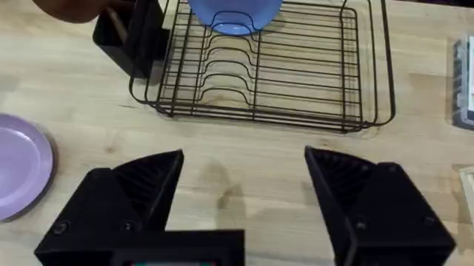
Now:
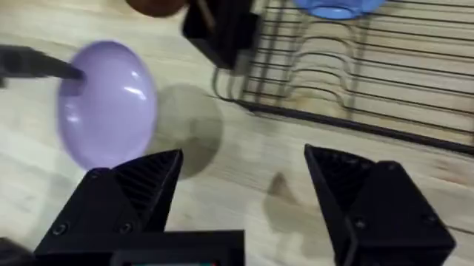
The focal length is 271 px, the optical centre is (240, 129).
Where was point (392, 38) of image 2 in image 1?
[279, 49]
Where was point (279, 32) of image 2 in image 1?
[188, 45]
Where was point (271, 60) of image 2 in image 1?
[183, 69]
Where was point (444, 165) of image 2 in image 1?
[326, 141]
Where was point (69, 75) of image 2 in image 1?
out of view
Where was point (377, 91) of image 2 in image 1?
[273, 91]
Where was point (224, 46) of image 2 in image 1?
[138, 55]
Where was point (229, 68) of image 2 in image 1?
[145, 77]
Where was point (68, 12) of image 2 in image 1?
out of view
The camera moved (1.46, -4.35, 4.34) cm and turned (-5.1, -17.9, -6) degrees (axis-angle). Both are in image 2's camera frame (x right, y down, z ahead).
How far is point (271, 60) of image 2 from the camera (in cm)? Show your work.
In image 1: (183, 69)
Lens distortion: small
With the camera's turn undone = (183, 69) rotated by (5.1, 17.9, 6) degrees = (276, 43)
Parallax in y = 43 - 60 = -17 px
Pixels from centre = 43 - 129 = -86 px
Depth = (focal length · move down - pixels from centre · move ahead) / parallax = (271 · (-4.35) - (-86) · 4.34) / (-17) = (-1178.85 - (-373.24)) / (-17) = -805.61 / (-17) = 47.4 cm
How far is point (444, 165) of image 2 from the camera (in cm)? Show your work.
In image 1: (326, 141)
Lens distortion: small
With the camera's turn undone = (326, 141) rotated by (5.1, 17.9, 6) degrees = (432, 132)
Parallax in y = 132 - 165 = -33 px
Pixels from centre = 132 - 129 = 3 px
Depth = (focal length · move down - pixels from centre · move ahead) / parallax = (271 · (-4.35) - 3 · 4.34) / (-33) = (-1178.85 - 13.02) / (-33) = -1191.87 / (-33) = 36.1 cm
